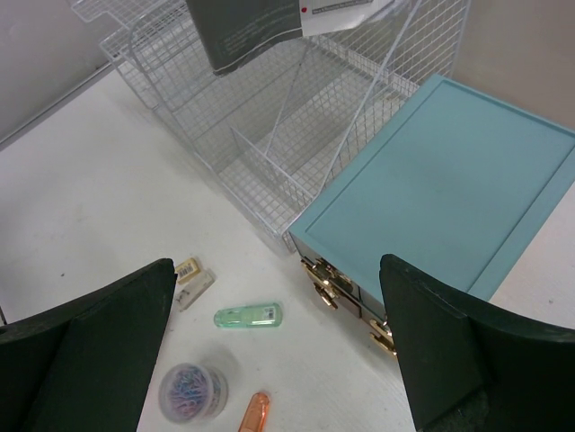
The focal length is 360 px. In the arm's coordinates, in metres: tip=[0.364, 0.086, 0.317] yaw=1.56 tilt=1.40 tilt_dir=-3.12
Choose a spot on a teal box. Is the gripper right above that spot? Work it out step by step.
Teal box: pixel (452, 189)
Going straight down, the gripper lands at: (328, 364)
Error right in the image ~ 0.128 m
Error up in the image ~ 0.118 m
Image right, in the arm's axes = (cos(yaw), sin(yaw)) = (cos(1.56), sin(1.56)) = (0.011, 1.000)
Image up, in the arm's axes = (-sin(yaw), cos(yaw)) = (-1.000, 0.011)
Move = error right * image right + error up * image up = 0.128 * (0.011, 1.000) + 0.118 * (-1.000, 0.011) = (-0.117, 0.129) m
Goal = tip + move = (0.364, 0.086) + (-0.117, 0.129) = (0.247, 0.215) m
Length of the move = sqrt((-0.117)**2 + 0.129**2) = 0.174 m
Lined up (within 0.02 m)? 0.174 >= 0.02, so no
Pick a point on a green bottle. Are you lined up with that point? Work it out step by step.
Green bottle: pixel (260, 315)
Going straight down, the gripper lands at: (328, 364)
Error right in the image ~ -0.077 m
Error up in the image ~ 0.055 m
Image right, in the arm's axes = (cos(yaw), sin(yaw)) = (cos(1.56), sin(1.56)) = (0.011, 1.000)
Image up, in the arm's axes = (-sin(yaw), cos(yaw)) = (-1.000, 0.011)
Move = error right * image right + error up * image up = -0.077 * (0.011, 1.000) + 0.055 * (-1.000, 0.011) = (-0.056, -0.076) m
Goal = tip + move = (0.364, 0.086) + (-0.056, -0.076) = (0.308, 0.010) m
Length of the move = sqrt((-0.056)**2 + (-0.076)**2) = 0.094 m
Lined up (within 0.02 m)? 0.094 >= 0.02, so no
